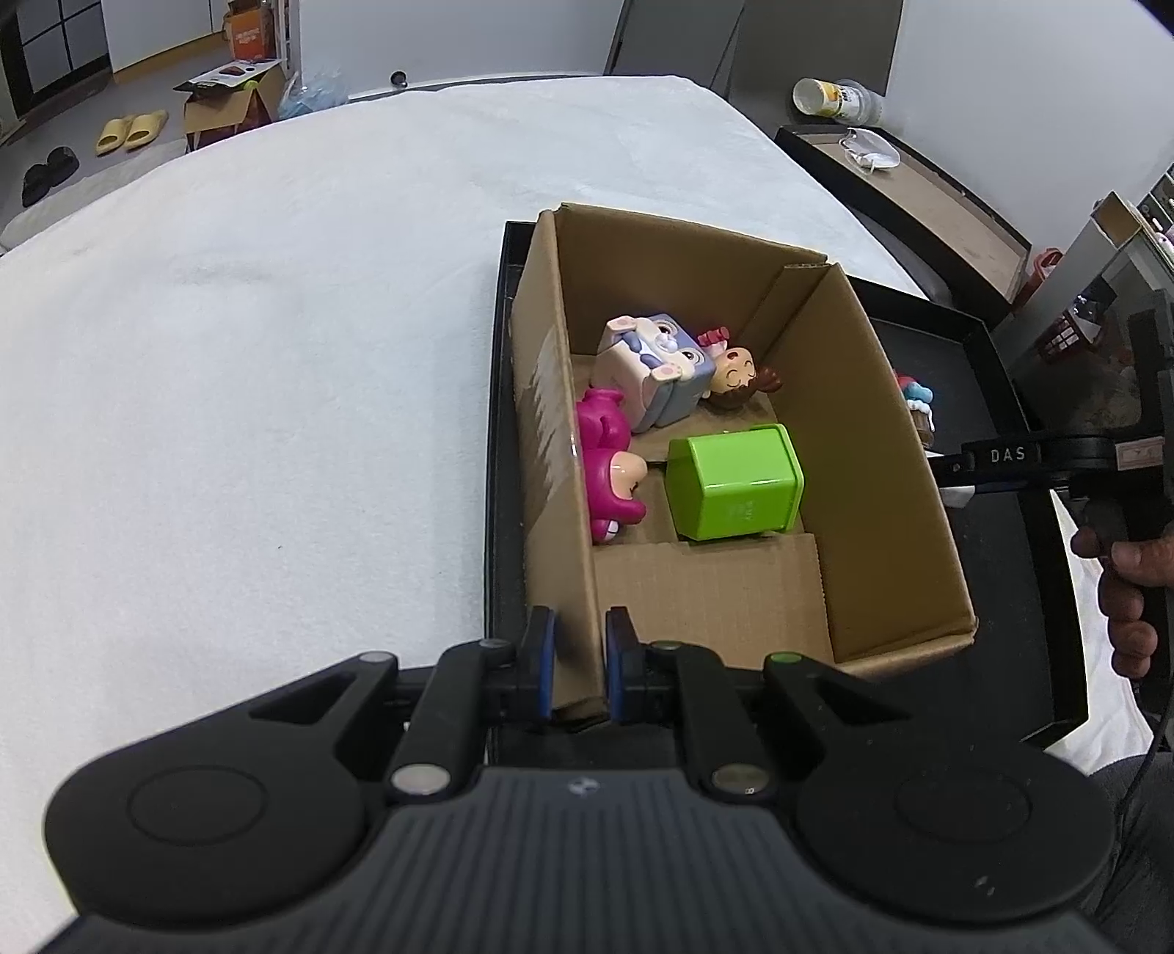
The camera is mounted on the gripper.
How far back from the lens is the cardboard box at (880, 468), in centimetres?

About 21.8 cm.

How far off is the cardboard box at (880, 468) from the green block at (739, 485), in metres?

It's about 0.067 m.

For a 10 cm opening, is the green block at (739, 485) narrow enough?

yes

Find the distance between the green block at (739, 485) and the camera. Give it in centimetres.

The camera is 22.6 cm from the green block at (739, 485).

